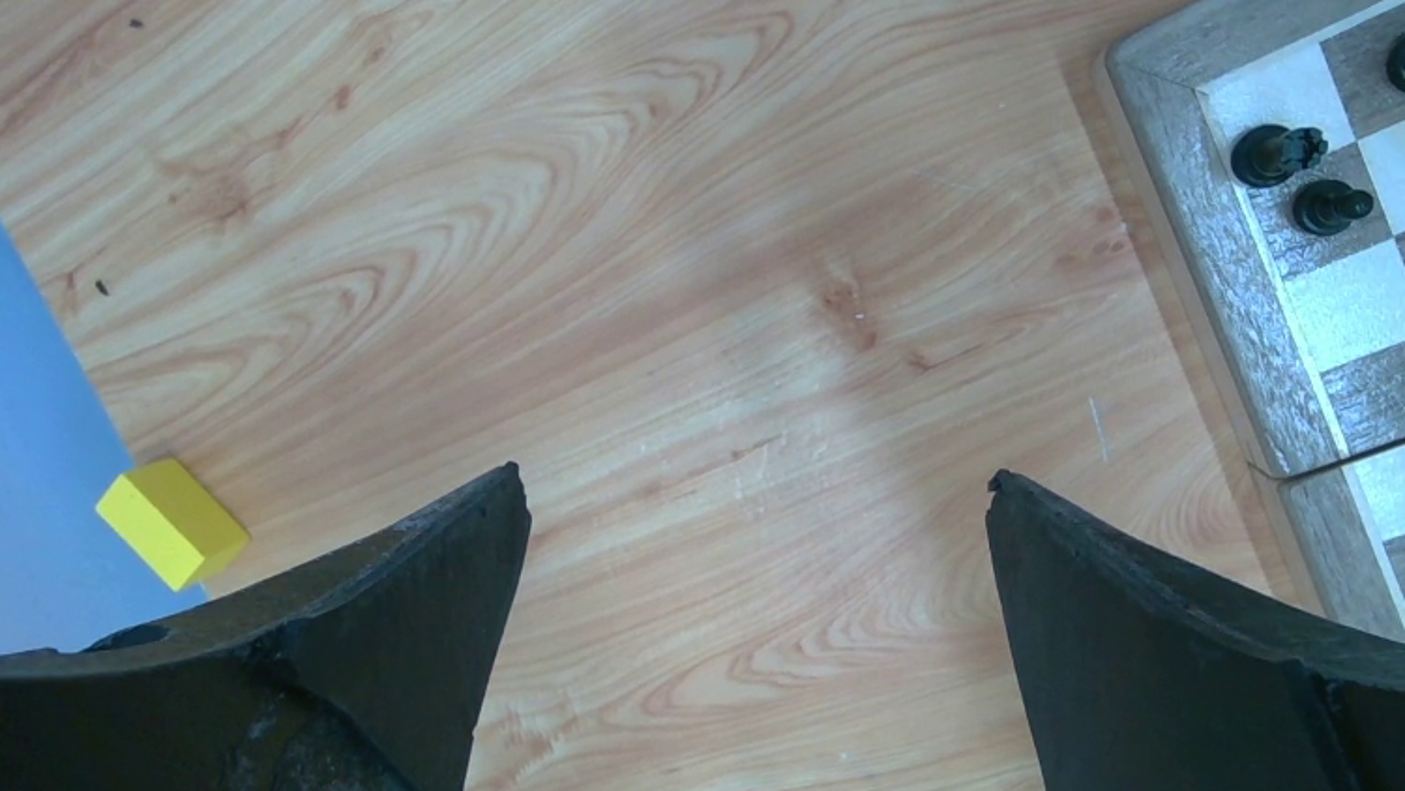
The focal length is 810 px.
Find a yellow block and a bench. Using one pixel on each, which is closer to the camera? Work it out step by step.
Yellow block: at (171, 520), depth ≈ 33.5 cm
Bench: at (611, 216), depth ≈ 29.8 cm
Comparison: 29.8 < 33.5
Closer: bench
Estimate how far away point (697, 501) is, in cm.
31.4
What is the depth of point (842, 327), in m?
0.29
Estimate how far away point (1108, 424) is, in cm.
28.0
